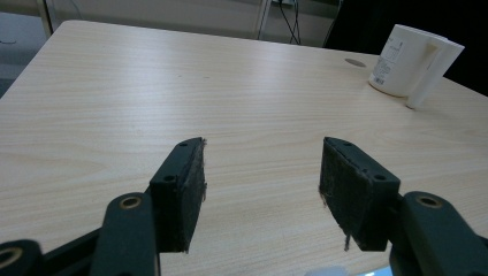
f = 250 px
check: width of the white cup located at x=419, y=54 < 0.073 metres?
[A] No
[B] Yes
A
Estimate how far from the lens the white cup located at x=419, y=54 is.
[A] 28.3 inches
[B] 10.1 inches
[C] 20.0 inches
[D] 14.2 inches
D
